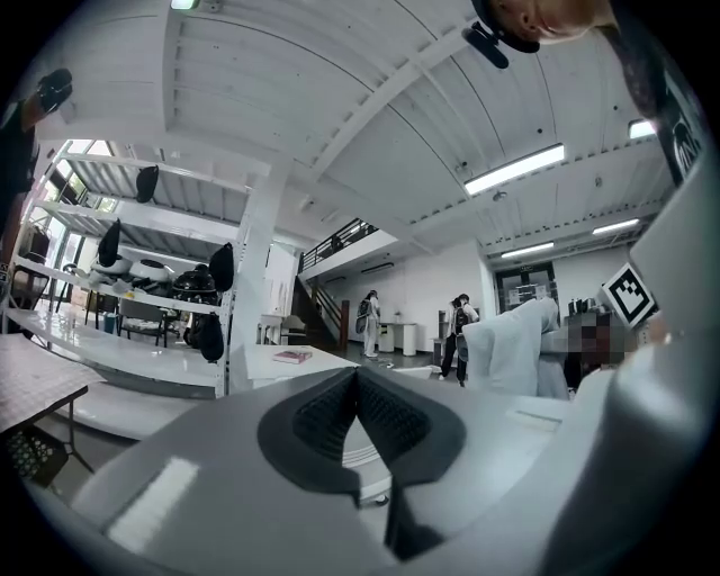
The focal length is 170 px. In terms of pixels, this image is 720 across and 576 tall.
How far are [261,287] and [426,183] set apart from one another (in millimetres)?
2471

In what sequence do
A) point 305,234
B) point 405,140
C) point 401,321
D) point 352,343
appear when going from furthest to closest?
point 305,234 → point 352,343 → point 401,321 → point 405,140

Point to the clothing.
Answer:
(515, 347)

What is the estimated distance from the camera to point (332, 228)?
7274 millimetres

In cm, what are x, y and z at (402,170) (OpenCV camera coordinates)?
(57.7, -152.0, 193.7)

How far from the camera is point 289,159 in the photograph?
1711 mm

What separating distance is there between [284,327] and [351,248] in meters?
2.681

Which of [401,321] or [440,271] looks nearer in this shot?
[440,271]

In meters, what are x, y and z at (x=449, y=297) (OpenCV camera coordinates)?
(2.068, 0.260, 3.572)

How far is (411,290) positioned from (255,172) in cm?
406.5

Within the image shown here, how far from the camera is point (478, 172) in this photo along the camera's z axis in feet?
5.684

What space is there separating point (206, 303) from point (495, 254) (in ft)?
20.005

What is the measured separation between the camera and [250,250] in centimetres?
137.4

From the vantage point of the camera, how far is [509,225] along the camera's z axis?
2725mm

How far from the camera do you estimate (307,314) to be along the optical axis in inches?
203.65

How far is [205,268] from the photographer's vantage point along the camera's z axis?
1267 millimetres

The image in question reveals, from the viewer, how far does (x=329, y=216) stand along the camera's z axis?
7.137 m

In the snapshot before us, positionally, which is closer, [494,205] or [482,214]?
[494,205]
